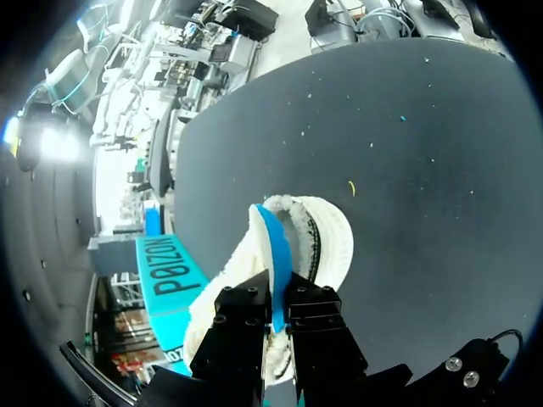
Query: Which is more close to camera, the spot at (355, 288) or the blue strip seen at (277, 255)?
Result: blue strip seen at (277, 255)
Query: What's the depth to the shoebox seen at (165, 273)? Give it in m.
Result: 0.336
Query: Is the spot at (217, 136) in front of the spot at (361, 142), as seen from the camera? Yes or no?
Result: no
Query: I'd like the distance from the camera to the spot at (125, 173). Give it in m.
Result: 3.157
Query: Tell me how far into the scene the spot at (161, 76) sits, measured from the camera. Give it in m.
Result: 2.025
Query: How far off is the shoebox seen at (165, 273) from the spot at (125, 173)? Give it in m.
Result: 4.541
Query: camera to the spot at (373, 234) distance pls
Give it in m.
Result: 0.122
Query: How far is the spot at (234, 281) from me, looking through this camera? Give it in m.
Result: 0.130
